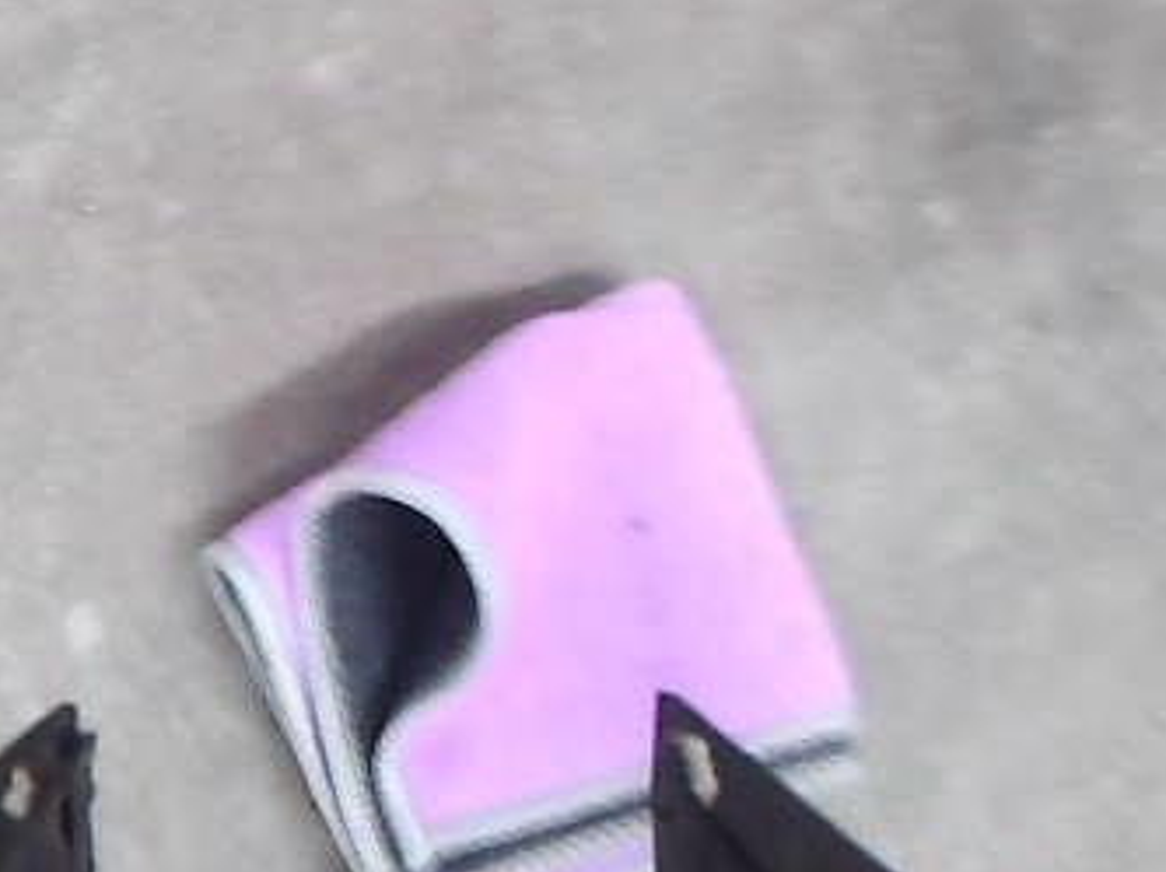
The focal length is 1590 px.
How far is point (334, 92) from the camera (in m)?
0.390
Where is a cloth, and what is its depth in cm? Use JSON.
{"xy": [554, 618], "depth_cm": 35.0}
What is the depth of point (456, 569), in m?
0.344
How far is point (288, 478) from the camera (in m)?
0.366
